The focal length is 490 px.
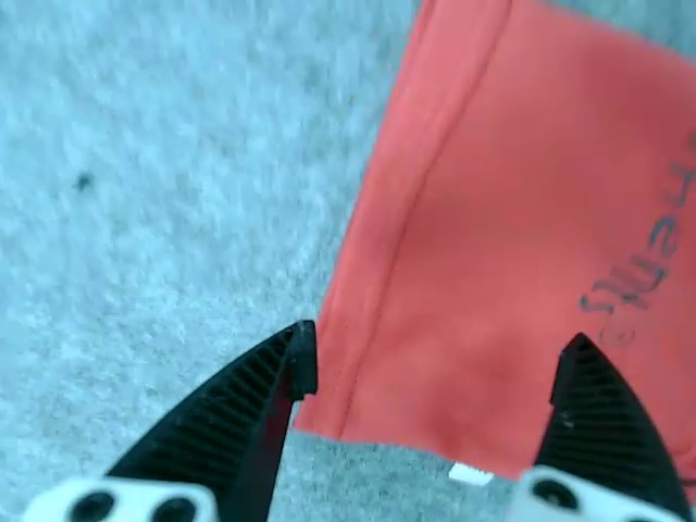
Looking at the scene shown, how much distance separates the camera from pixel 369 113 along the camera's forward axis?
147 mm

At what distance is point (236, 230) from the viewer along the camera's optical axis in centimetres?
16.2

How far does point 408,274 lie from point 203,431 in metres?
0.090

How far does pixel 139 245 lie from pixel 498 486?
177 millimetres

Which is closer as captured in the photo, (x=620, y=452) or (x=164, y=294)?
(x=620, y=452)

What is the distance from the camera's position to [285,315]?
0.578 feet

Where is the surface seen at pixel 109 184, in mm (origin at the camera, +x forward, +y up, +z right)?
(156, 22, -71)

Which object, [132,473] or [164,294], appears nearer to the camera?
[132,473]

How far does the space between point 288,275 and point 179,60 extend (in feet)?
0.242

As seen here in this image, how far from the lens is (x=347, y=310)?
0.562 feet

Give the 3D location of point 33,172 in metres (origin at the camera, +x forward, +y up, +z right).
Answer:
(0.154, 0.025, -0.093)

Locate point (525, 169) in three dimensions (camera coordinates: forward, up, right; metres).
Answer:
(0.150, 0.026, 0.058)

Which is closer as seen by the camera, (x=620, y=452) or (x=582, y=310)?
(x=620, y=452)

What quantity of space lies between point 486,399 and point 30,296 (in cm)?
16.6

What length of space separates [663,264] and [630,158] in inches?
1.46

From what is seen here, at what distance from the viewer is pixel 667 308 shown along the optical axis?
0.161m

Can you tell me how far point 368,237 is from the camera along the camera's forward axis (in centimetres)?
16.3

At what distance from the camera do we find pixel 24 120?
0.481 feet

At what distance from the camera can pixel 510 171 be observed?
5.90 inches

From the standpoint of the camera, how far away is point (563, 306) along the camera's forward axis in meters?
0.162

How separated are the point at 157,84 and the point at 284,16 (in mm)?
41
